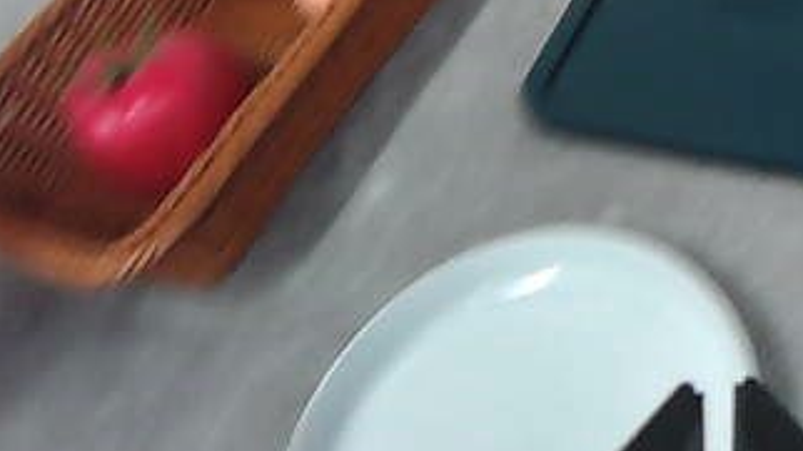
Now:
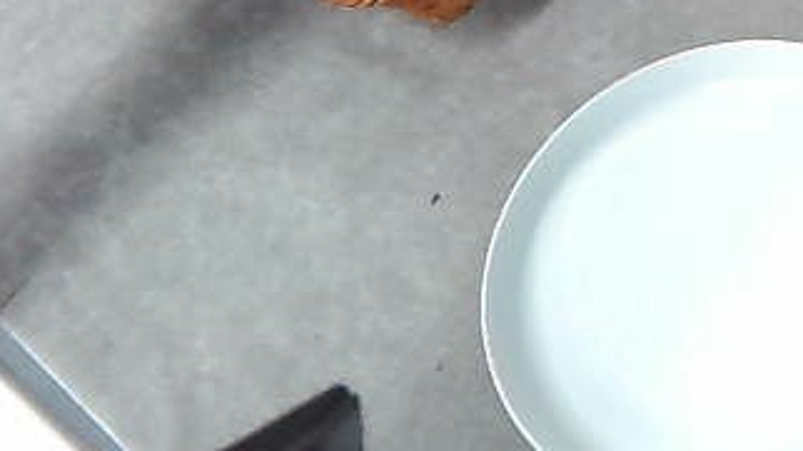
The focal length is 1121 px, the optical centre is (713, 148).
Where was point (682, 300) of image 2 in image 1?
out of view
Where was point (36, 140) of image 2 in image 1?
out of view
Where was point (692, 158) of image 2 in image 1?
[477, 362]
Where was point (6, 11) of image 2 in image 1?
out of view
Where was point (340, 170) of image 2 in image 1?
out of view
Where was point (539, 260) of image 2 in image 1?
out of view
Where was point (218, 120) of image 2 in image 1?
out of view
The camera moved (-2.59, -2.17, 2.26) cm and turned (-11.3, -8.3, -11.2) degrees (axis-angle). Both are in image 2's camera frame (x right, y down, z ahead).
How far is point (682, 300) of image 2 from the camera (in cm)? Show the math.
Match in image 1: out of view, so can't triangulate
Depth by eye ~ 41.4 cm
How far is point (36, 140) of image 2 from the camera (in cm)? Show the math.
Match in image 1: out of view, so can't triangulate
Depth by eye ~ 56.3 cm
